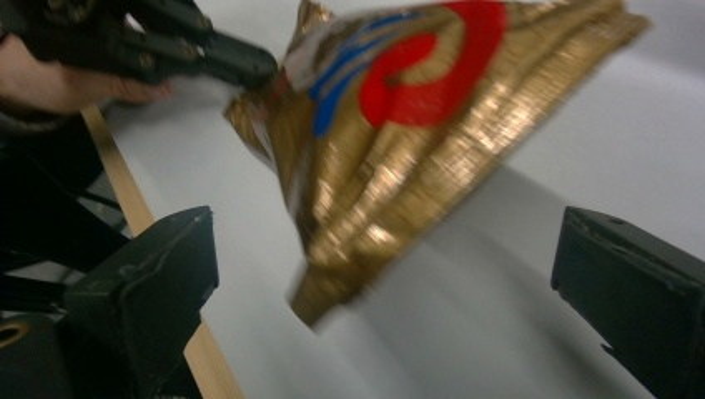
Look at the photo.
> Estimate, in the real 3D scene, the distance from pixel column 283, row 368 to pixel column 660, row 378. [m]
Looks like 0.134 metres.
> Please tell me the depth of pixel column 660, row 378 as seen from the camera. [m]
That's 0.065 metres.
> Compute the norm of the vector from pixel column 55, row 115 to pixel column 128, row 75. [m]
They're about 0.094 metres apart.
